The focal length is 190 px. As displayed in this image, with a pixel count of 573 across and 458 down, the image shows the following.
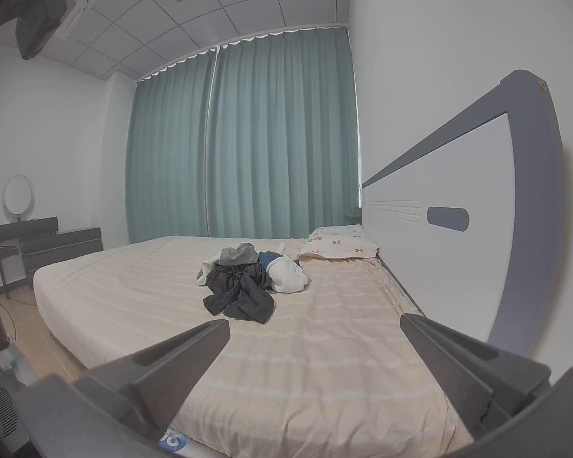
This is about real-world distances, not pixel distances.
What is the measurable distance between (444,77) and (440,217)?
28.3 cm

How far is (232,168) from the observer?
6.668ft

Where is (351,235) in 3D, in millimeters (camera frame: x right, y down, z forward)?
(374, 37, 1043)

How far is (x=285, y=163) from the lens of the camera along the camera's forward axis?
1.897 metres

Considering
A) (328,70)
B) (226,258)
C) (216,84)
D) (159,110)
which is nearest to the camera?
(226,258)

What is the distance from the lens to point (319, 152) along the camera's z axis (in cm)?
181.4

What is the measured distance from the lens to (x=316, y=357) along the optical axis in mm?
326

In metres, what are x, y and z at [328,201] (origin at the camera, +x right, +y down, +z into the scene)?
(0.431, -0.281, 1.877)

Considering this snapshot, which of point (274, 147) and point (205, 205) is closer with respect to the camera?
point (274, 147)

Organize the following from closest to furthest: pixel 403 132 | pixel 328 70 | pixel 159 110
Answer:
pixel 403 132
pixel 328 70
pixel 159 110

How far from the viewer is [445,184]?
28.2 cm

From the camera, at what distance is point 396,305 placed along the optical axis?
0.459 metres

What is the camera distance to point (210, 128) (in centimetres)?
202.1

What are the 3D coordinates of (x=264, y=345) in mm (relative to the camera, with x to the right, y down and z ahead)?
(-54, 253, 375)

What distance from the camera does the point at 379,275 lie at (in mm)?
685

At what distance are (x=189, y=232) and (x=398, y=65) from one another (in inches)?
98.19

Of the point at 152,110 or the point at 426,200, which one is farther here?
the point at 152,110

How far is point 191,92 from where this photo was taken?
201.8 cm

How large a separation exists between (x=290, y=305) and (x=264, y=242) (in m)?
1.019

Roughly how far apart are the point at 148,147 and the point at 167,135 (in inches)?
15.28

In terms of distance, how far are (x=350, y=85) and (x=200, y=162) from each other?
1.904 meters

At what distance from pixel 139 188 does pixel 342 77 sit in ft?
10.004
